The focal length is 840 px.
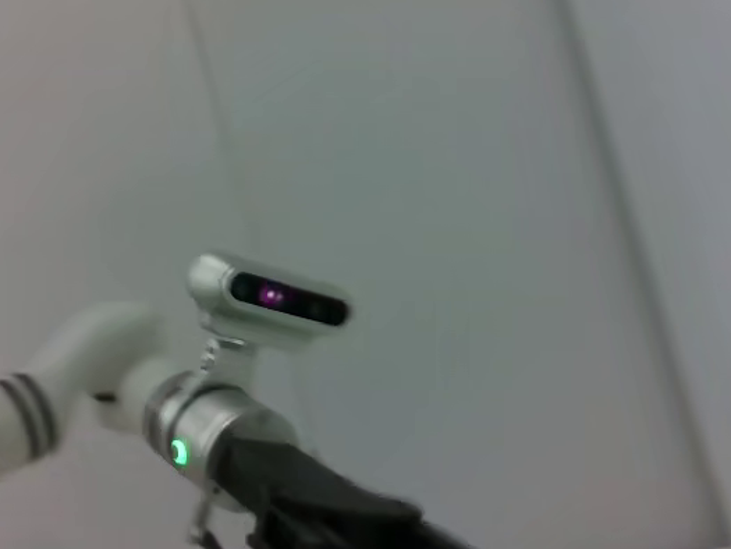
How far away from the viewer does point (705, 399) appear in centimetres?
83.7

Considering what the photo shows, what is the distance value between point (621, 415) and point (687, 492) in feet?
0.33

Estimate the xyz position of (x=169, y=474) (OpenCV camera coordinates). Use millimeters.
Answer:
(-184, 188, 788)

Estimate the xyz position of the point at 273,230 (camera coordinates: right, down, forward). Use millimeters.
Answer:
(-90, -43, 826)

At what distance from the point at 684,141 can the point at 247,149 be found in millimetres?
408

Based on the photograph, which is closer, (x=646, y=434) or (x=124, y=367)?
(x=124, y=367)

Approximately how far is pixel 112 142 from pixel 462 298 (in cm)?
37.6

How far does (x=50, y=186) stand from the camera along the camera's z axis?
79.5 cm

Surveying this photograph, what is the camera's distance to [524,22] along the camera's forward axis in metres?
0.89

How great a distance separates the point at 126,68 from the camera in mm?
816

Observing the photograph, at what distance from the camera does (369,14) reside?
0.86 m

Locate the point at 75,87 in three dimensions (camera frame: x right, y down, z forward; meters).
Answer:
(-0.277, -0.179, 0.807)

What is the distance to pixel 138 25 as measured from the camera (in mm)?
822

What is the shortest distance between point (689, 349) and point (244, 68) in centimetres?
51.8

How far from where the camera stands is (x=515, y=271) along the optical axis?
86.3 centimetres

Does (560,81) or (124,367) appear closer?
(124,367)

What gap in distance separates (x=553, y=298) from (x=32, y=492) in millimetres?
534

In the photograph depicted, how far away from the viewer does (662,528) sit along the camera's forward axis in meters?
0.86

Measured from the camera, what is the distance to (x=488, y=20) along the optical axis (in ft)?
2.89

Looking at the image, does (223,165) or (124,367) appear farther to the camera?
(223,165)

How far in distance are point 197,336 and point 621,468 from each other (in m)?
0.45
